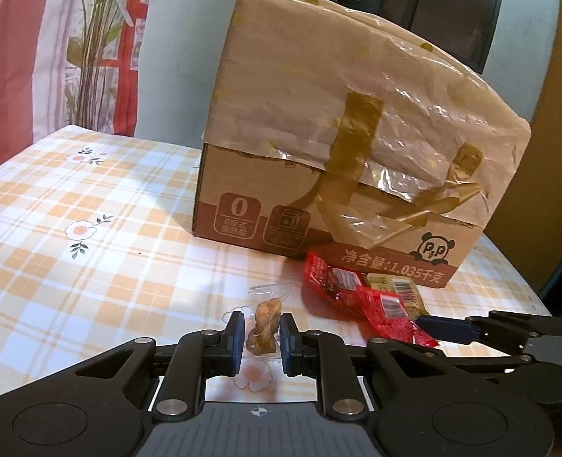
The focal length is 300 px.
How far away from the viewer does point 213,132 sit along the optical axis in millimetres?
216

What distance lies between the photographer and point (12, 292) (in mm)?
149

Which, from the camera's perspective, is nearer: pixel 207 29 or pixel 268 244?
pixel 268 244

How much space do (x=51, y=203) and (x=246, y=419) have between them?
1.002ft

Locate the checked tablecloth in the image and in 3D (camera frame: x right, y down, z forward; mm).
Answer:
(66, 225), at (-197, -6, 225)

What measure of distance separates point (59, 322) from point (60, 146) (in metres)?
0.335

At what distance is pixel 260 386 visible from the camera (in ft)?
0.543

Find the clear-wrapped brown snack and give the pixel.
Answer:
[264, 327]

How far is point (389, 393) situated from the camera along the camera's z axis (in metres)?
0.066

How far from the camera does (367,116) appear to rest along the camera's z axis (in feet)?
0.685

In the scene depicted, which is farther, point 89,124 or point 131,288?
point 89,124

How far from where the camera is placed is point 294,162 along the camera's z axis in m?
0.231

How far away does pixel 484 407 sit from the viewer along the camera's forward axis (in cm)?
4.9

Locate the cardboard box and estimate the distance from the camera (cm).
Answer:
[307, 169], 23.4 cm

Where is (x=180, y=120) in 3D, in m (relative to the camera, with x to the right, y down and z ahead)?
(-0.424, -0.473, 1.176)

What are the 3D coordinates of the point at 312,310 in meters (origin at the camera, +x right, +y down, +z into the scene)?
(0.026, 0.065, 0.234)

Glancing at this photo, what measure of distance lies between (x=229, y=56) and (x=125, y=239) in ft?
0.570

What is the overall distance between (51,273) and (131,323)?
8.3cm

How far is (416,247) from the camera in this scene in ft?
0.912

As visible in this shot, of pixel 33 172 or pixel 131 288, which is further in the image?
pixel 33 172
